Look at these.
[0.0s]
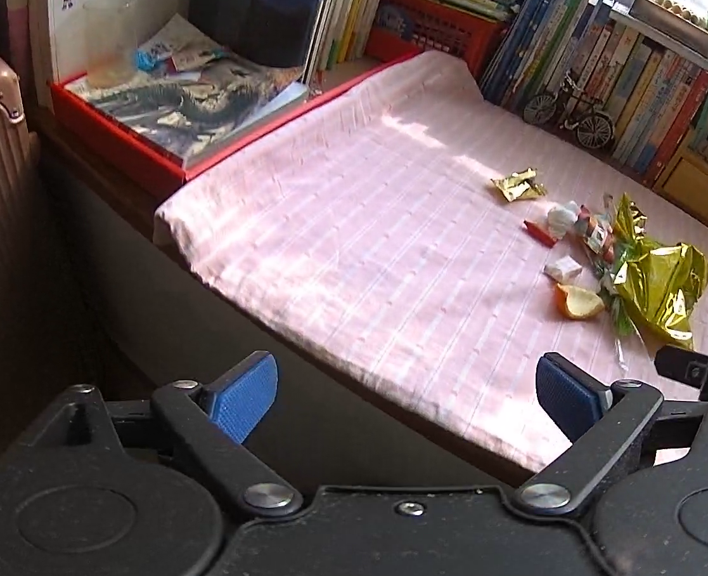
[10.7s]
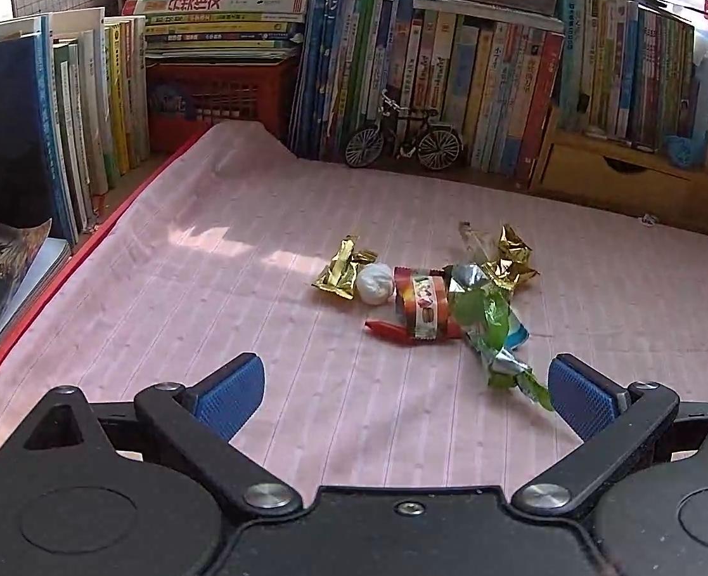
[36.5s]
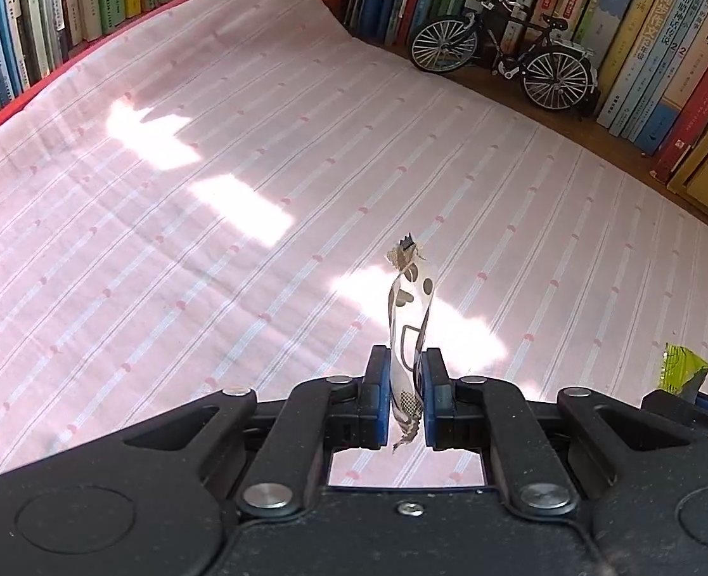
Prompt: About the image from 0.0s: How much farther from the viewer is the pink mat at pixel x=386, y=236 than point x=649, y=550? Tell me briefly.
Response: My estimate is 16.9 inches.

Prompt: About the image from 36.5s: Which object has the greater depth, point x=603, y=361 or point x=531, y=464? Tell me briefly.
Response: Farther: point x=603, y=361

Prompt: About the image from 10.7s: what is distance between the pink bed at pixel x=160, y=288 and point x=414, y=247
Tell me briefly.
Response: Around 10.8 inches, point to point.

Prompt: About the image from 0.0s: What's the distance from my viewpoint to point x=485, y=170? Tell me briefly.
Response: The depth is 23.2 inches.

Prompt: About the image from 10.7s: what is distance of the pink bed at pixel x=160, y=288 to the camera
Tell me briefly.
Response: 17.4 inches.

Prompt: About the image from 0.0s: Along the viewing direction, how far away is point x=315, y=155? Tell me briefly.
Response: Maybe 20.6 inches.

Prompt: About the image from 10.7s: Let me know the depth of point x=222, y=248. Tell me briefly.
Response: About 19.4 inches.

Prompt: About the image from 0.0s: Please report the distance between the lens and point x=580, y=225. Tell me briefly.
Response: I'd say 20.0 inches.

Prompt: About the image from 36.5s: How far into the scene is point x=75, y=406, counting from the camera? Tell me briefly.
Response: The camera is 8.9 inches from point x=75, y=406.

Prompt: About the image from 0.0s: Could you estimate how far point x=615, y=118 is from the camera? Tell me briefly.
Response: The camera is 27.7 inches from point x=615, y=118.

